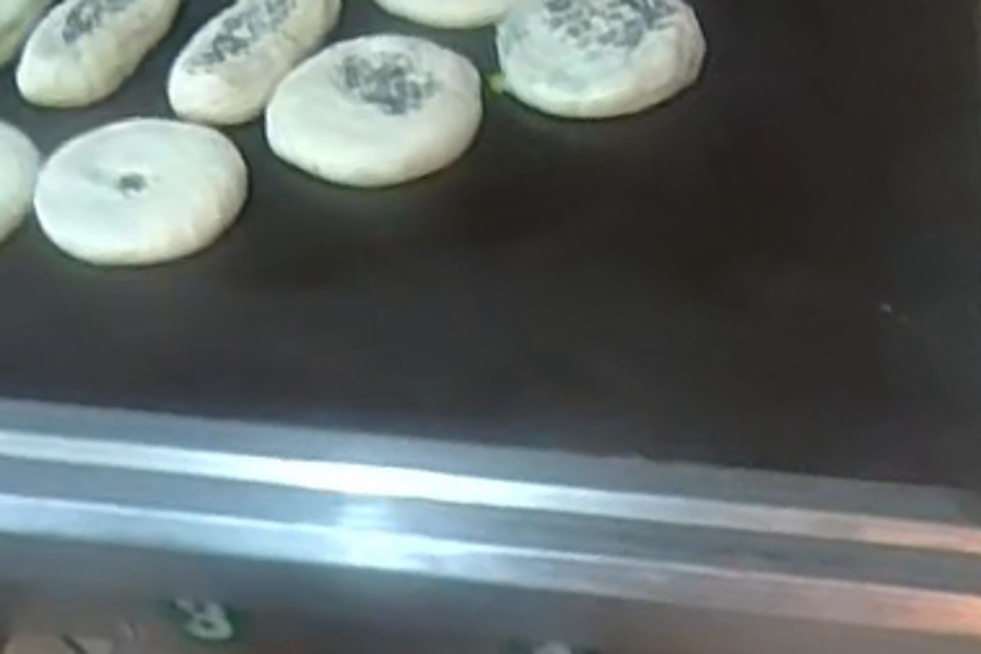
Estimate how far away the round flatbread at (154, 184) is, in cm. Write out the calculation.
Opposite edges: (33, 195), (247, 195)
Real span ≈ 11.9 cm
Span in the image = 247 - 33 = 214 px
Focal length ≈ 1450 px
Depth = focal length × real span / span in the image = 1450 × 11.9 / 214 = 80.6 cm
